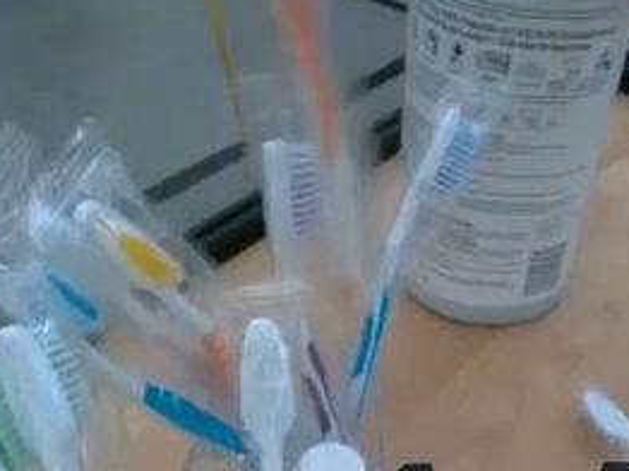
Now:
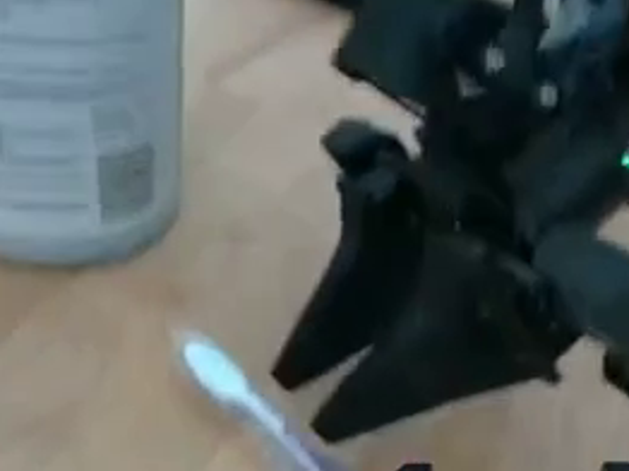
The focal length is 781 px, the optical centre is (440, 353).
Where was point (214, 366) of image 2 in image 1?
[605, 410]
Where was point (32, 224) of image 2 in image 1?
[478, 295]
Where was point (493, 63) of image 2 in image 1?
moved
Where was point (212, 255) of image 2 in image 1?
[592, 324]
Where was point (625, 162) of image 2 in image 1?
moved
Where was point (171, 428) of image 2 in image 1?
[571, 452]
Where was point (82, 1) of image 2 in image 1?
[551, 150]
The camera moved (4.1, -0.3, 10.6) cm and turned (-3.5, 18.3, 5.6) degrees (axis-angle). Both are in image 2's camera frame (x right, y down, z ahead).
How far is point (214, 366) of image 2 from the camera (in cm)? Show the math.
Match in image 1: (605, 410)
Lens distortion: small
Without the rotation = (605, 410) rotated by (3.5, -18.3, -5.6) degrees = (355, 357)
Shift in x = 355 - 214 = 141 px
Pixels from centre = 355 - 440 = -85 px
Depth = (focal length * move right - pixels from centre * move ahead) / shift = (781 * 4.1 - (-85) * 10.6) / 141 = (3202.1 - (-901)) / 141 = 4103.1 / 141 = 29.1 cm
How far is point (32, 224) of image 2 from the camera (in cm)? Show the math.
Match in image 1: (478, 295)
Lens distortion: small
Without the rotation = (478, 295) rotated by (3.5, -18.3, -5.6) degrees = (214, 252)
Shift in x = 214 - 32 = 182 px
Pixels from centre = 214 - 440 = -226 px
Depth = (focal length * move right - pixels from centre * move ahead) / shift = (781 * 4.1 - (-226) * 10.6) / 182 = (3202.1 - (-2395.6)) / 182 = 5597.7 / 182 = 30.8 cm
